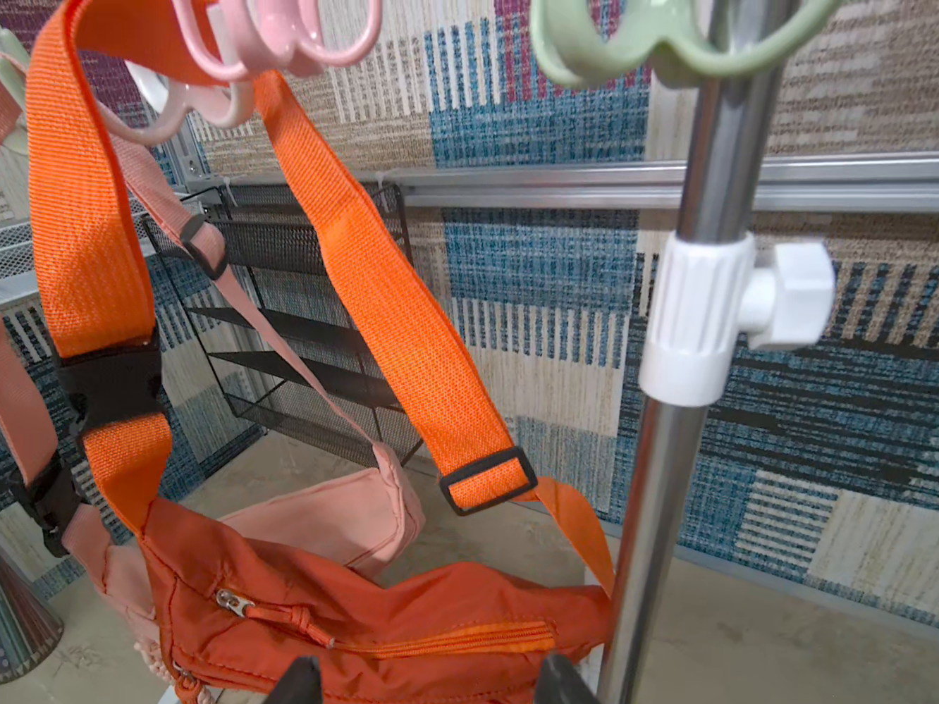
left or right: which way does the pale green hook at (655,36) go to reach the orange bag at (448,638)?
left
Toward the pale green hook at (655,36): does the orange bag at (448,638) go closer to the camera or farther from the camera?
closer
